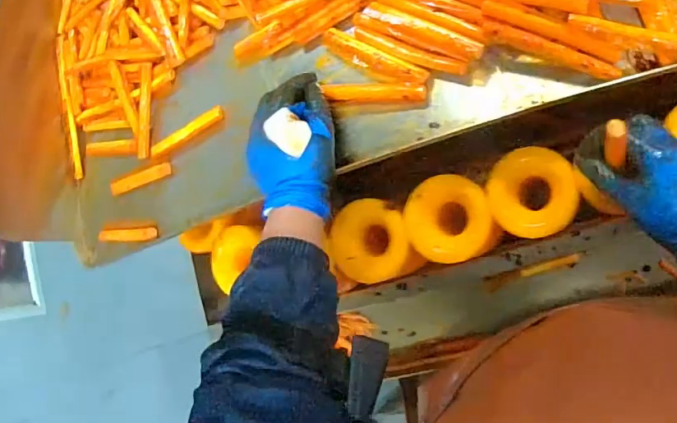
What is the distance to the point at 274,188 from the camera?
17.95 inches

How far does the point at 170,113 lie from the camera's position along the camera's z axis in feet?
2.069

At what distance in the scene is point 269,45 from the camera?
53.9 cm

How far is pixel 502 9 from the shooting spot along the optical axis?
1.299ft

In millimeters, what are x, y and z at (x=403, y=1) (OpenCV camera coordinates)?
(53, -198, 449)

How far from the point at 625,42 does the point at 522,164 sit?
0.483 feet

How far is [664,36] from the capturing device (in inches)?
13.39

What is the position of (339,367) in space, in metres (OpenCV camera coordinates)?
(-0.003, 0.113, 0.358)

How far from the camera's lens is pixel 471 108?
44.3 cm

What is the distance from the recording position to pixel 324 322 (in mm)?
376

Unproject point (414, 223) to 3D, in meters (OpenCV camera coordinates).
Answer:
(0.075, 0.012, 0.494)

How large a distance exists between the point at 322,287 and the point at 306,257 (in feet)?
0.091

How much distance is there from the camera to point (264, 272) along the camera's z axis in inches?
15.16

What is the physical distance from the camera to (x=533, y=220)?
446 mm
